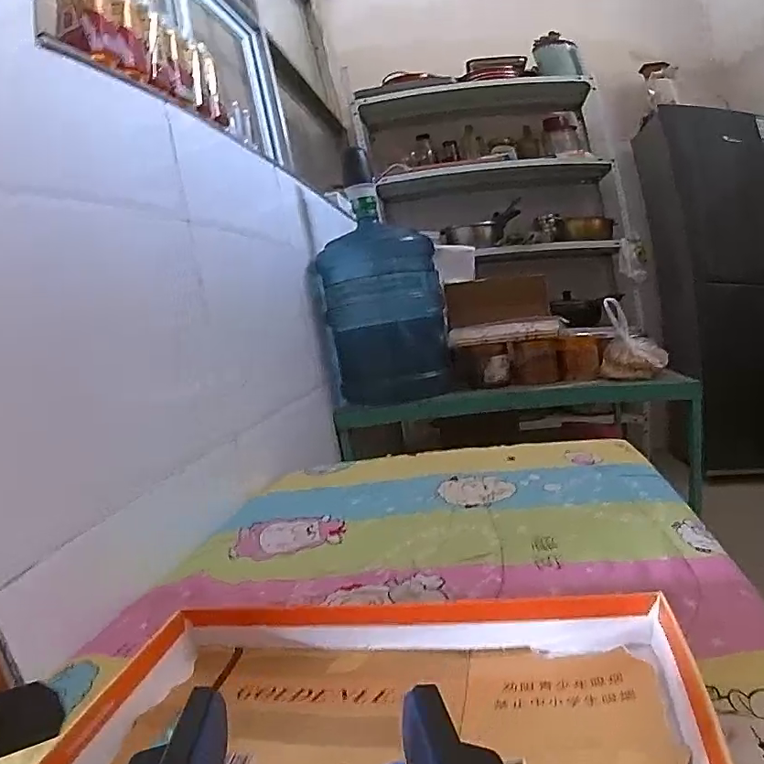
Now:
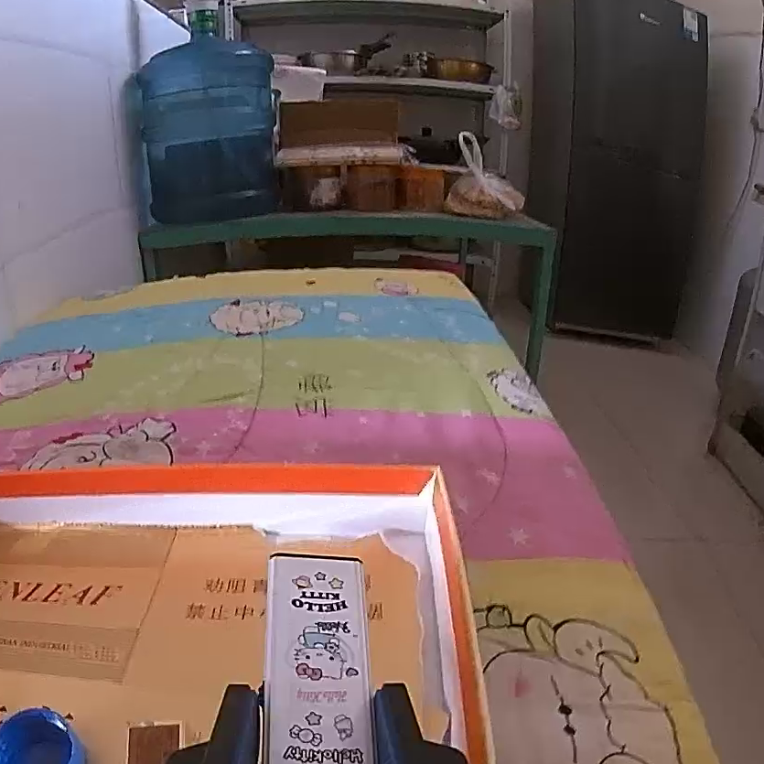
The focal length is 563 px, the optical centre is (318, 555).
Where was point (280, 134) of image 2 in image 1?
[449, 316]
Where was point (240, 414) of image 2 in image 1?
[492, 569]
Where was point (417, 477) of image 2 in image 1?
[646, 600]
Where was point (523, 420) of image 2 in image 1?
[706, 558]
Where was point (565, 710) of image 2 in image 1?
[763, 745]
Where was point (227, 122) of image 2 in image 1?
[401, 305]
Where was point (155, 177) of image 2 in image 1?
[342, 360]
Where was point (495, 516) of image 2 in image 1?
[697, 629]
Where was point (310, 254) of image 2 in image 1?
[480, 428]
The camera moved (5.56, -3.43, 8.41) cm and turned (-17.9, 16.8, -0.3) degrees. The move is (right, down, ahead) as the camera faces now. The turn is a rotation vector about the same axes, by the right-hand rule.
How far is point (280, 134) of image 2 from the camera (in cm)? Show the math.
Match in image 1: (449, 316)
Lens distortion: too large to triangulate
Estimated depth ≈ 90.6 cm
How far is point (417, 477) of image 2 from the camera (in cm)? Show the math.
Match in image 1: (646, 600)
Lens distortion: too large to triangulate
Estimated depth ≈ 22.3 cm
